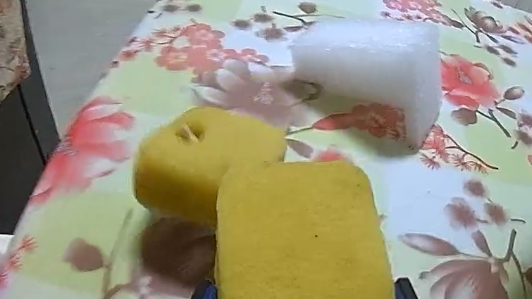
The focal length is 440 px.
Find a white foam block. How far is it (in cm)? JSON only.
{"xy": [363, 60], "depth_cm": 22.6}
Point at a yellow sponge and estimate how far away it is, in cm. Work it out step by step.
Position in the image: (304, 276)
Edge pixels: (215, 272), (389, 262)
Size in pixels = sqrt((389 - 215)^2 + (272 - 262)^2) = 174 px
Physical size: about 4.8 cm
Depth = focal length * physical size / size in pixels = 440 * 4.8 / 174 = 12.1 cm
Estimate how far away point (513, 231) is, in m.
0.227
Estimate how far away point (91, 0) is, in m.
1.364
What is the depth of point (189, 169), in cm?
16.2
